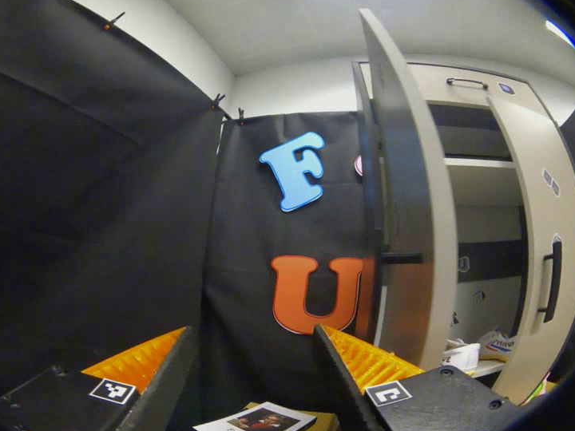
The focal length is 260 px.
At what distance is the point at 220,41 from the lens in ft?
4.73

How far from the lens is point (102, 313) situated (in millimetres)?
465

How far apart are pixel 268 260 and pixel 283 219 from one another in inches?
7.24

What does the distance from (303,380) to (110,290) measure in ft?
2.26

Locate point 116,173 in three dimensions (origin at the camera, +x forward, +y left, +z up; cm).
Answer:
(54.8, 44.2, 12.7)

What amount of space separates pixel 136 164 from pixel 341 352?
722 mm

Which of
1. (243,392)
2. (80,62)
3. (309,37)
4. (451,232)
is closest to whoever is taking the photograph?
(451,232)

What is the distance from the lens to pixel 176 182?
2.498ft

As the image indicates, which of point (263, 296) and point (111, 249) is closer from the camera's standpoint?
point (111, 249)

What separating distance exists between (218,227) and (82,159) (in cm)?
55.7

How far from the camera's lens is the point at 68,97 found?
358 mm

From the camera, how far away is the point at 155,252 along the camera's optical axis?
65.9 centimetres

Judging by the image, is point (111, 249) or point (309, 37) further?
point (309, 37)

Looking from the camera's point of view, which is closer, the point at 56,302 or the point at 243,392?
the point at 56,302

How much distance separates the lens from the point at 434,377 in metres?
0.07

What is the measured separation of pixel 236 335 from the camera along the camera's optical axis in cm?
78.3

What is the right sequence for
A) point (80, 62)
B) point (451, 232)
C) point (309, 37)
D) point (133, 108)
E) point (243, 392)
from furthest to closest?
point (309, 37) > point (243, 392) > point (133, 108) > point (80, 62) > point (451, 232)

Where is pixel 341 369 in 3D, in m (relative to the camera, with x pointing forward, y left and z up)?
(0.092, -0.026, -0.077)

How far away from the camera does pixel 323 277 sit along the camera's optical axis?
33.16 inches

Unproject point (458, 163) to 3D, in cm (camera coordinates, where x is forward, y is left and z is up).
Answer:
(37.5, -30.8, 10.5)

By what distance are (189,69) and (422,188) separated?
1.65 m

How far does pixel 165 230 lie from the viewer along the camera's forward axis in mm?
704

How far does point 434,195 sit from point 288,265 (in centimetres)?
77.2
